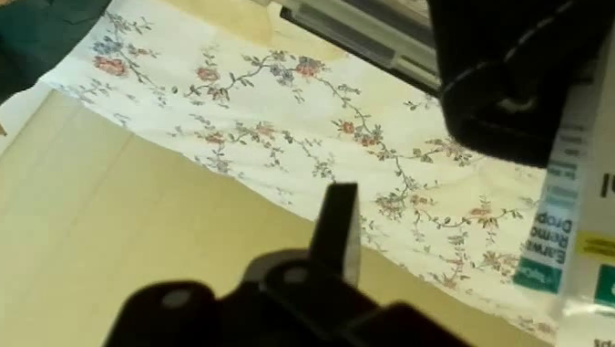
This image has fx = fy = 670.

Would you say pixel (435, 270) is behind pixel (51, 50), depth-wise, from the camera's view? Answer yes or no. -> Yes
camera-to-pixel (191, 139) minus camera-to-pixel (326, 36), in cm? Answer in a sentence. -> The depth of pixel (191, 139) exceeds that of pixel (326, 36) by 61.9cm.
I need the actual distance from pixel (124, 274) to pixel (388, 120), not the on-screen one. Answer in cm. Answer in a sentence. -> Pixel (388, 120) lies at a distance from pixel (124, 274) of about 47.3cm.
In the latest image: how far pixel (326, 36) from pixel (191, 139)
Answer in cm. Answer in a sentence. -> The real-world distance between pixel (326, 36) and pixel (191, 139) is approximately 63.7cm.
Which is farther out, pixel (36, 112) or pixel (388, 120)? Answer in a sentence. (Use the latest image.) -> Of pixel (36, 112) and pixel (388, 120), the one farther from the camera is pixel (36, 112).
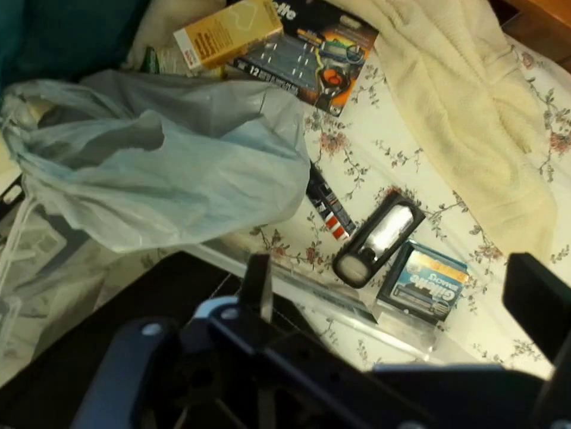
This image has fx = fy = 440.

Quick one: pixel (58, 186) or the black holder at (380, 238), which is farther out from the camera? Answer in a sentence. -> Between the black holder at (380, 238) and pixel (58, 186), the more distant from the lens is the black holder at (380, 238).
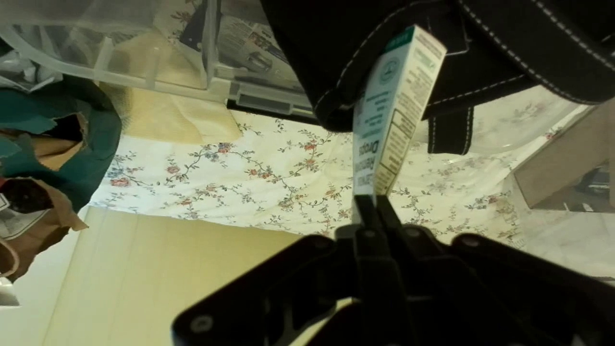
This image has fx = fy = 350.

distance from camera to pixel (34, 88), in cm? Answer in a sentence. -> The camera sees pixel (34, 88) at a depth of 27.8cm.
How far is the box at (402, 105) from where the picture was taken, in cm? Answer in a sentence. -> The box at (402, 105) lies at roughly 16.0cm from the camera.
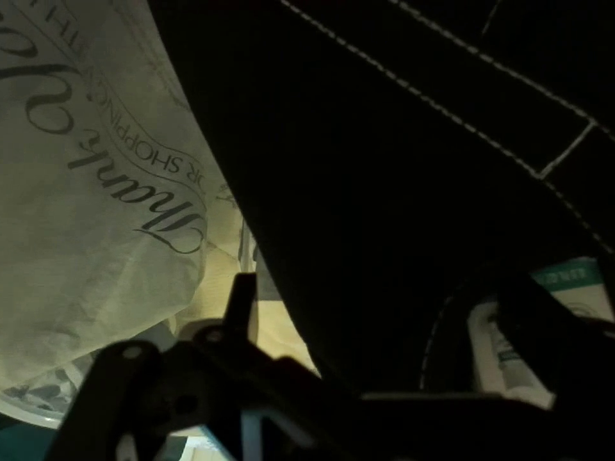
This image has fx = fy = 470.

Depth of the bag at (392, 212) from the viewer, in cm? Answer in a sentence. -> The camera is separated from the bag at (392, 212) by 19.1cm.
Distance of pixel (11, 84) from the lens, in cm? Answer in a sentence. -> Pixel (11, 84) sits 22.0cm from the camera.
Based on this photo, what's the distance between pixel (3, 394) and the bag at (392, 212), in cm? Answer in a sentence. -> In the real scene, pixel (3, 394) and the bag at (392, 212) are separated by 19.9cm, point to point.
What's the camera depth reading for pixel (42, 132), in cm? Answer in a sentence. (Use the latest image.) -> The range from the camera to pixel (42, 132) is 23.6cm.
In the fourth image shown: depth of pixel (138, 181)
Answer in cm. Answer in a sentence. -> Along the camera's viewing axis, pixel (138, 181) is 31.2cm out.
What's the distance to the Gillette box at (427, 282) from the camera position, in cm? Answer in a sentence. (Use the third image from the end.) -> The depth of the Gillette box at (427, 282) is 61.8cm.
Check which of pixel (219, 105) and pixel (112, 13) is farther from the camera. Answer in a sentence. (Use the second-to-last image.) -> Of pixel (219, 105) and pixel (112, 13), the one farther from the camera is pixel (219, 105).
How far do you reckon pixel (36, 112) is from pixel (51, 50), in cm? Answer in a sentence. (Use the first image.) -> The vector from pixel (36, 112) to pixel (51, 50) has a length of 52.4cm.
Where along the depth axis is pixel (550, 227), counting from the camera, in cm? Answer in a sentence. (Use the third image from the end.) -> The estimated depth of pixel (550, 227) from the camera is 59.0cm.
